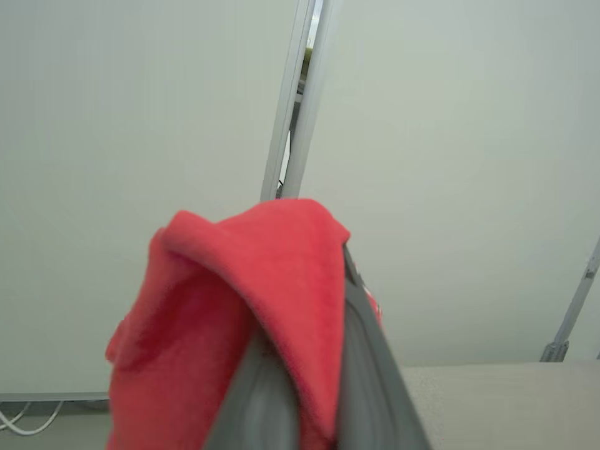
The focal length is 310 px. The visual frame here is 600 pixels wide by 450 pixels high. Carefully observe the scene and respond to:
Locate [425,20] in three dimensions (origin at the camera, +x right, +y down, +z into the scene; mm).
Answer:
(250, -409, 581)

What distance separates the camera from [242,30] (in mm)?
518

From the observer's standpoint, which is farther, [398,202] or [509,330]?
[509,330]

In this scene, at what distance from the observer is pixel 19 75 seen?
1.518 feet

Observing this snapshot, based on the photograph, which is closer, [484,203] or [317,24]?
[317,24]

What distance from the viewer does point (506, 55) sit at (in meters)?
0.65

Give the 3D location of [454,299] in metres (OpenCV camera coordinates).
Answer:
(0.434, 0.210, 0.832)

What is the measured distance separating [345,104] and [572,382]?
655 mm

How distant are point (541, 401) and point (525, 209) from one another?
0.56 m

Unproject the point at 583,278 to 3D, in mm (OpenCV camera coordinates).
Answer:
(980, 186, 964)

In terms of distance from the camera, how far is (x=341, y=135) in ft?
2.01

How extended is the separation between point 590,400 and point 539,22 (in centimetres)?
78.7

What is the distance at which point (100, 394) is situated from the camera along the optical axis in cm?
64.7

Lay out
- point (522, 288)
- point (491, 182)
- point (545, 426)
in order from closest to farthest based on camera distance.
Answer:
point (545, 426) < point (491, 182) < point (522, 288)

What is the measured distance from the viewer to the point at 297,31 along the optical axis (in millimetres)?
539

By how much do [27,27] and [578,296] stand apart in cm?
156.9

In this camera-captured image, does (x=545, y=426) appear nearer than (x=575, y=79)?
Yes

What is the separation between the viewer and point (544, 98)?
0.71 metres

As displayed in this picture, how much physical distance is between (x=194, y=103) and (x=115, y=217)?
244 mm

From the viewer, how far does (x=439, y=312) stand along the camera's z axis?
0.83 m

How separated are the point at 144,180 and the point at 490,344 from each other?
1077mm

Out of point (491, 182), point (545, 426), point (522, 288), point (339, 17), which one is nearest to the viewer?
point (545, 426)

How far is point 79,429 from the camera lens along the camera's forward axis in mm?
639
